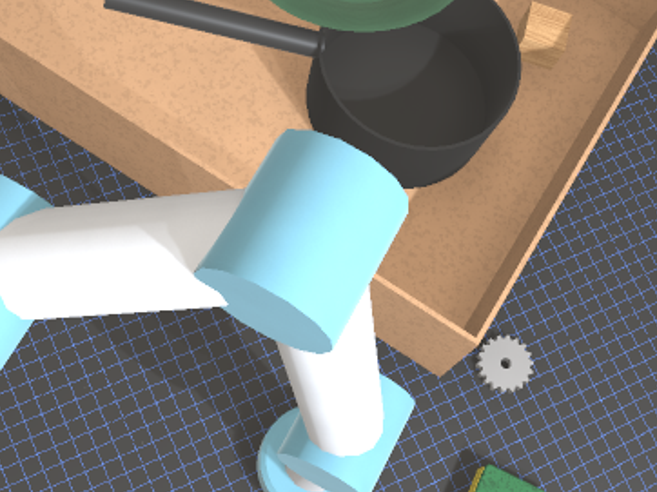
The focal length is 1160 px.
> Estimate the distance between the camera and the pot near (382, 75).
1029 millimeters
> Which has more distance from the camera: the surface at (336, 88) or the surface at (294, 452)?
the surface at (336, 88)
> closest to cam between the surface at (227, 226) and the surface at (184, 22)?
the surface at (227, 226)
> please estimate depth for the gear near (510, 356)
967 millimeters
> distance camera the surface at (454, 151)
928 millimeters
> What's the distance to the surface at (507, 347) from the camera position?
969 millimeters
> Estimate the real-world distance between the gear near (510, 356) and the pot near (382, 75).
273 millimeters
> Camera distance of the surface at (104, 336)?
932 millimeters
